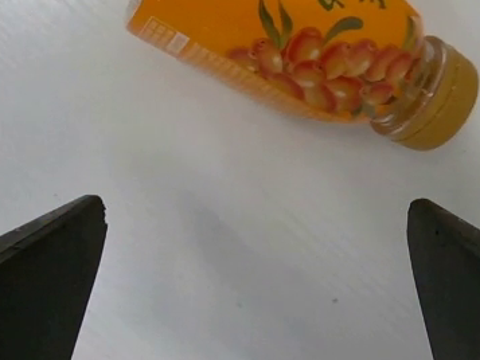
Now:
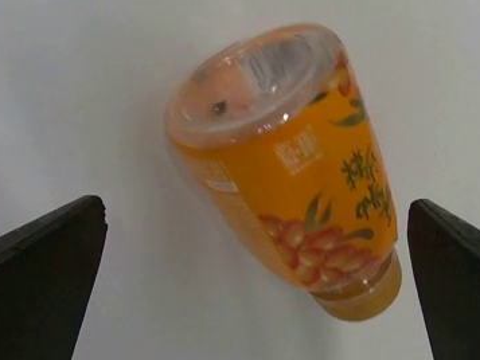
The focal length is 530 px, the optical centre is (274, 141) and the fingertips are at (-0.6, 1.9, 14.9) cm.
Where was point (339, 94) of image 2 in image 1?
out of view
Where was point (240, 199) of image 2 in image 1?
[198, 47]
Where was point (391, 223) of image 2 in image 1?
[387, 3]
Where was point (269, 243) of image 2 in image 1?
[260, 81]
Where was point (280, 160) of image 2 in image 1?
out of view
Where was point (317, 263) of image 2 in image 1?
[320, 80]
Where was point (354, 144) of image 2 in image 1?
out of view
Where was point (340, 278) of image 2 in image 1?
[360, 88]
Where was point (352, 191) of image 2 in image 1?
out of view
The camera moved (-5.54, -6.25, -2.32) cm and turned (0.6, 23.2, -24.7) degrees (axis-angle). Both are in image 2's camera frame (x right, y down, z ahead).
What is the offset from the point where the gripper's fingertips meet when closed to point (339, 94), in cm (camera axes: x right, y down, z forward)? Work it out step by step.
In image 1: out of view, so can't triangulate
Estimated depth: about 15.1 cm
Right of the camera = (x - centre x) * depth / focal length = (339 - 274) * 15.1 / 530 = 1.9 cm
Down from the camera = (y - centre y) * depth / focal length = (94 - 141) * 15.1 / 530 = -1.3 cm
Offset = (right, down, depth) - fingertips = (1.9, -1.3, 15.1) - (-0.6, 1.9, 14.9) = (2.5, -3.2, 0.2) cm
Is that point where the fingertips would close? no
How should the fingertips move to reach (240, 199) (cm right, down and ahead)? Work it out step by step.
In image 1: (198, 47)
Lens distortion: small
Corrected for the turn = (198, 47) rotated by (-0.6, -23.2, 24.7) degrees = (15, -36)
Disparity in y = -36 - 199 = -235 px
Pixels from centre = -36 - 141 = -177 px
Depth = (focal length * move down - pixels from centre * move ahead) / disparity = (530 * (-6.25) - (-177) * (-2.32)) / (-235) = (-3312.5 - 410.64) / (-235) = -3723.14 / (-235) = 15.8 cm
Right of the camera = (x - centre x) * depth / focal length = (240 - 274) * 15.8 / 530 = -1.0 cm
Down from the camera = (y - centre y) * depth / focal length = (199 - 141) * 15.8 / 530 = 1.7 cm
Offset = (right, down, depth) - fingertips = (-1.0, 1.7, 15.8) - (-0.6, 1.9, 14.9) = (-0.4, -0.2, 0.9) cm
Is that point where the fingertips would close? maybe
